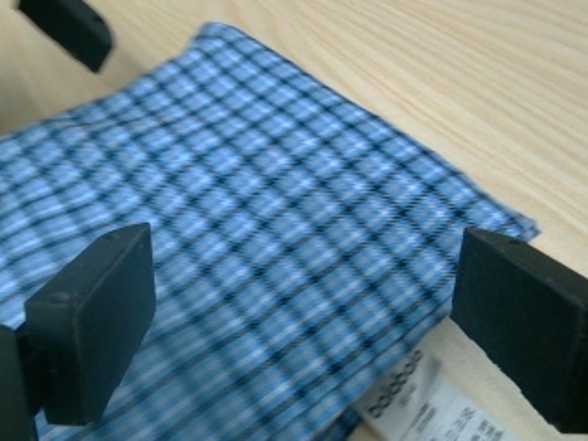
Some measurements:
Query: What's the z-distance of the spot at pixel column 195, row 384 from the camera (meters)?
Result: ~0.10 m
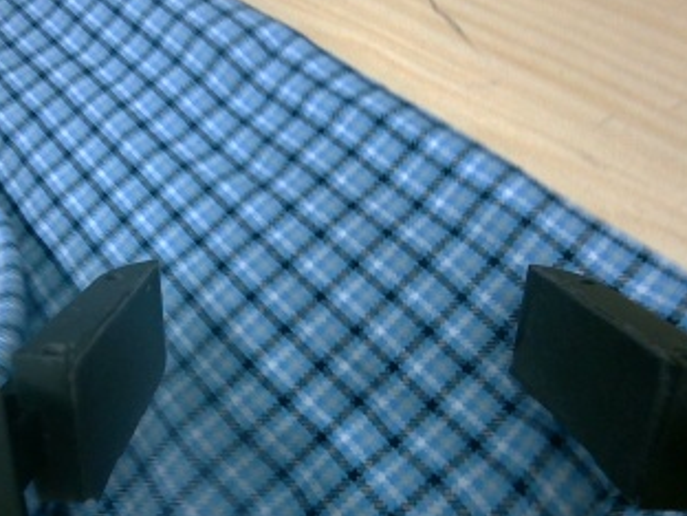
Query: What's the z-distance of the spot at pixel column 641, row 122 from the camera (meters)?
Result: ~0.15 m
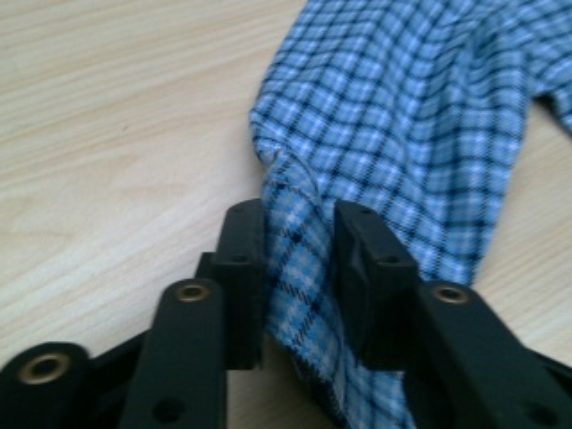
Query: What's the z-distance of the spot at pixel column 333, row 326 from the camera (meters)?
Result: ~0.09 m
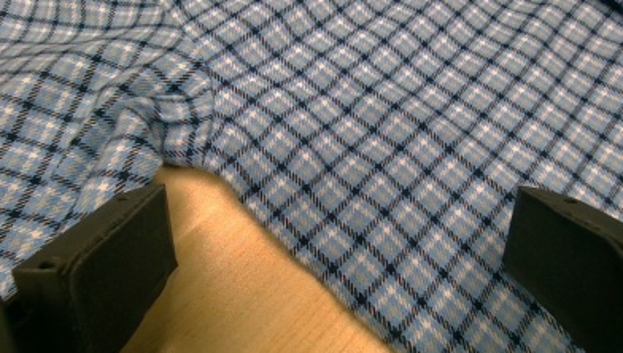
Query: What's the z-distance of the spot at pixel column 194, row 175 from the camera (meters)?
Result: ~0.11 m
